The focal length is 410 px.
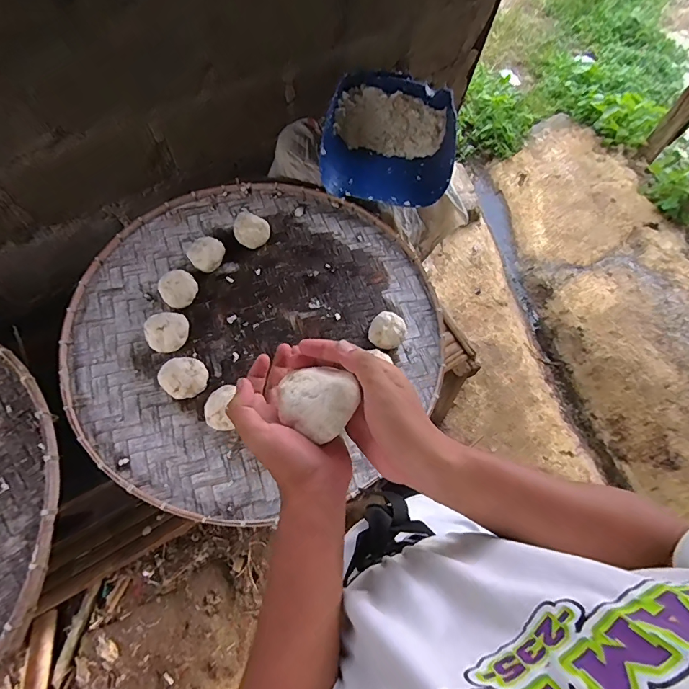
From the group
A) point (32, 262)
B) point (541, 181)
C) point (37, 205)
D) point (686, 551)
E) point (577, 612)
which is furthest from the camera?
point (541, 181)

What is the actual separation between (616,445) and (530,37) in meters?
2.094

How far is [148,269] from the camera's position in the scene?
2.769 ft

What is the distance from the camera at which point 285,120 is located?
39.12 inches

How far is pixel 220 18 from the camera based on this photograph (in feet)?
2.399

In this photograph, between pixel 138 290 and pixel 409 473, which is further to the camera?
pixel 138 290

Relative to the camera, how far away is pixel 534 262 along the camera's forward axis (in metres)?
1.699

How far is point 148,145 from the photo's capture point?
87.1 centimetres

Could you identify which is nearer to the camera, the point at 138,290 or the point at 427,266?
the point at 138,290

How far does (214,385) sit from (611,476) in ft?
4.584

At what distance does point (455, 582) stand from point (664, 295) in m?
1.748

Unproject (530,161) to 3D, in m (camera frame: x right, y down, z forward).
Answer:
(0.824, -0.808, 1.821)

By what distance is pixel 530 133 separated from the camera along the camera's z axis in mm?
1841

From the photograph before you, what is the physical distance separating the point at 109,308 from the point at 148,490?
0.358 meters

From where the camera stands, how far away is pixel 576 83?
195.0 cm

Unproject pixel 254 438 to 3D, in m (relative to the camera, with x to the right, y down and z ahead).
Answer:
(-0.074, 0.078, 0.340)

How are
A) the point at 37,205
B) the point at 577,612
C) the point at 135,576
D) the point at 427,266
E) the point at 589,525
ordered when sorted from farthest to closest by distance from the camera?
the point at 427,266
the point at 135,576
the point at 37,205
the point at 589,525
the point at 577,612

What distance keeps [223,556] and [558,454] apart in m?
1.124

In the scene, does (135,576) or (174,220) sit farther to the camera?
(135,576)

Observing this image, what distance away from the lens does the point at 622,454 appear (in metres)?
1.436

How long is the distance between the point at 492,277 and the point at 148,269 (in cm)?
128.0

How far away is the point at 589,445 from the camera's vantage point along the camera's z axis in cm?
146.9

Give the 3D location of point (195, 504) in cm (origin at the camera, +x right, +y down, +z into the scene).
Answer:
(-24.4, 26.2, 67.6)
